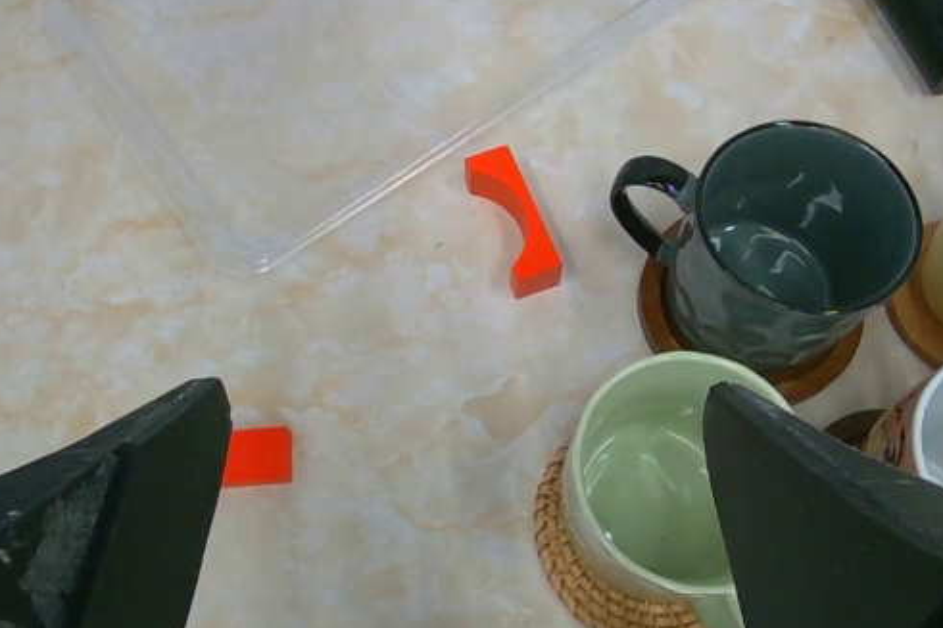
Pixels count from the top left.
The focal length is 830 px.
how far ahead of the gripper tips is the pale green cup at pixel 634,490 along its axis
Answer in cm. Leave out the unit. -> 9.5
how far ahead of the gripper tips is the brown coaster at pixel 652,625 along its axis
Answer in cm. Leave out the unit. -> 4.2
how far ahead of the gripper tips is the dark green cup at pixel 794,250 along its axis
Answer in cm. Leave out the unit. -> 20.4
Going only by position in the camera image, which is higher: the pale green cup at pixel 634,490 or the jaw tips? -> the jaw tips
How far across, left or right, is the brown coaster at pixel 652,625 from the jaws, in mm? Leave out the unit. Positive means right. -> 84
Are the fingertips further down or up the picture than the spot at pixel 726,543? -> up
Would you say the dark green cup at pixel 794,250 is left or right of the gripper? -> right
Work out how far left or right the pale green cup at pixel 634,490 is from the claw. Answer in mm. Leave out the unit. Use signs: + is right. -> 79
